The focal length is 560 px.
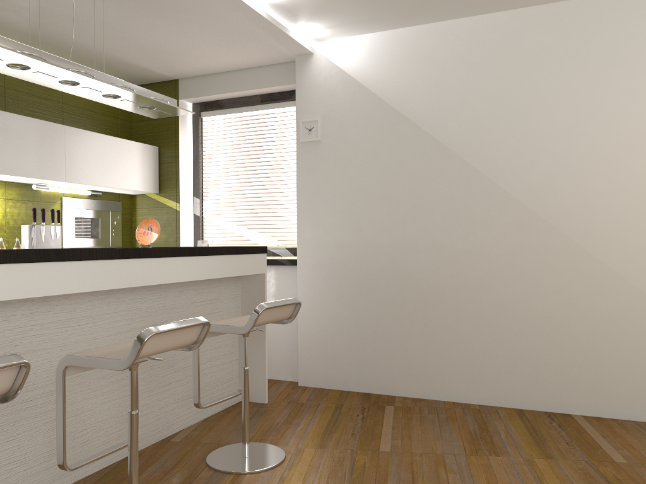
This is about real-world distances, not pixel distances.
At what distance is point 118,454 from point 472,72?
332cm

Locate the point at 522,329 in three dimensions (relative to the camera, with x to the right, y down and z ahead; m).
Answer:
(1.37, 0.60, 3.83)

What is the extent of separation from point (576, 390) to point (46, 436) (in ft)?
10.4

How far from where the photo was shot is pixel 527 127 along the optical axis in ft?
12.5

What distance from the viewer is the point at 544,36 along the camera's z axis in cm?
378

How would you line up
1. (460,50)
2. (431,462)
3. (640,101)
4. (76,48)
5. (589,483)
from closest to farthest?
1. (589,483)
2. (431,462)
3. (640,101)
4. (460,50)
5. (76,48)

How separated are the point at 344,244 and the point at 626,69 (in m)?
2.24

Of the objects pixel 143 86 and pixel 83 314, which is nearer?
pixel 83 314

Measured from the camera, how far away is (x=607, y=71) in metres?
3.62

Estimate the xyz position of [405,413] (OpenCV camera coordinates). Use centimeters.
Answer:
(55, 115, 376)

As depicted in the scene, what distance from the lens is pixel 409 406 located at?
3914 mm

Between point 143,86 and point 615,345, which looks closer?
point 615,345

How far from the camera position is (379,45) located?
4244 millimetres

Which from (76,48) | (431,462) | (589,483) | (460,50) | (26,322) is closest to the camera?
(26,322)

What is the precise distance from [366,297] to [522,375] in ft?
4.02

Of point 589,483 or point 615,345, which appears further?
point 615,345

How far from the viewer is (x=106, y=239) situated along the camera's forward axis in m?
5.03

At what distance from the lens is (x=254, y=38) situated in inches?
162

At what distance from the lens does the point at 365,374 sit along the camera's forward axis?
4291mm

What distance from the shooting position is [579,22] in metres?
3.69

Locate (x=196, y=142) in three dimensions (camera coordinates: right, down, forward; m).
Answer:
(-1.19, -0.94, 5.24)

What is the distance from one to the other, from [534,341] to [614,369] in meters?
0.50

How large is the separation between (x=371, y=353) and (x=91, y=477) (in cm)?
215
